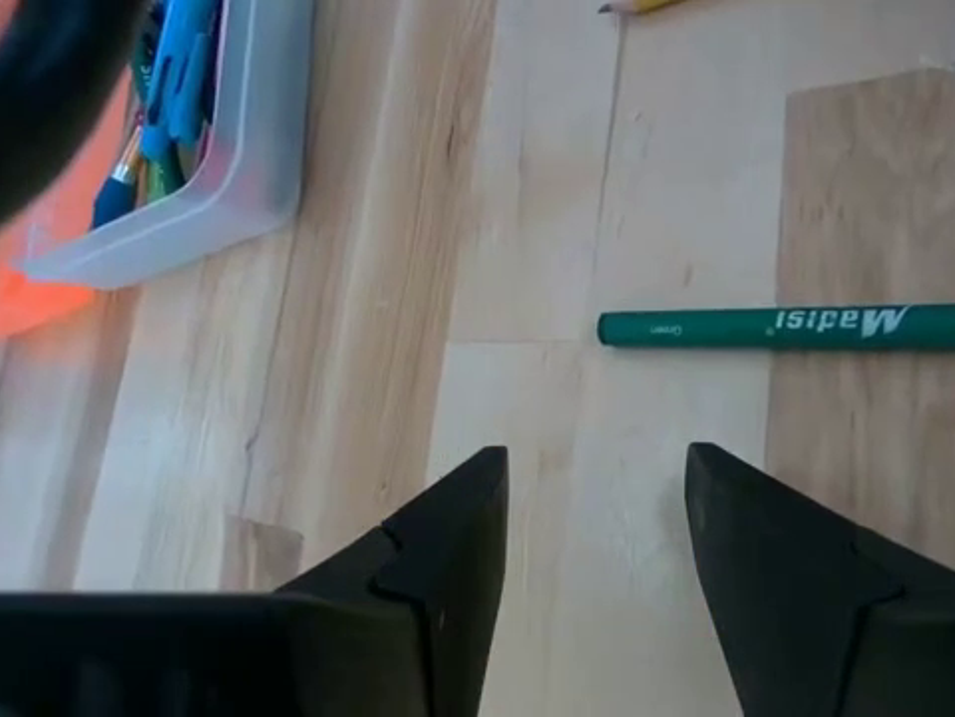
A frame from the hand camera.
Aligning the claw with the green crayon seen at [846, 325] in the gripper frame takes 4.7 centimetres to the right and 2.1 centimetres up.
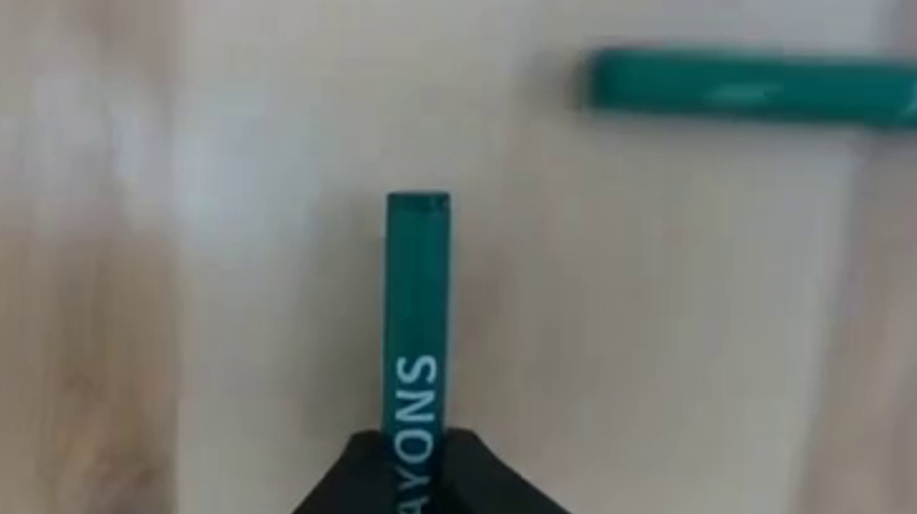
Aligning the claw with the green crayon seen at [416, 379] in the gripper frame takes 0.1 centimetres to the left and 1.6 centimetres up.
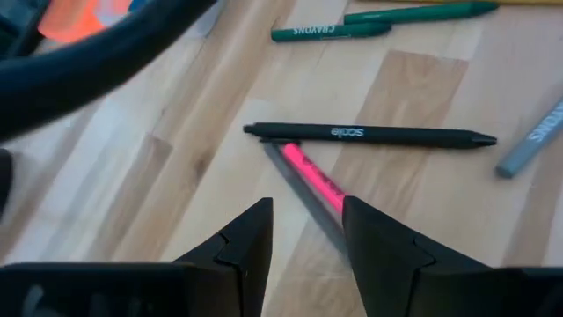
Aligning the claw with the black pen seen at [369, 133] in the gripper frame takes 3.9 centimetres to the right and 1.5 centimetres up.
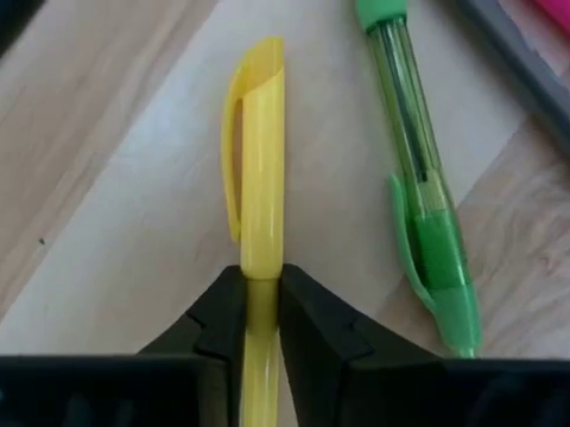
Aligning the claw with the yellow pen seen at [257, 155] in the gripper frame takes 0.3 centimetres to the left and 3.7 centimetres up.
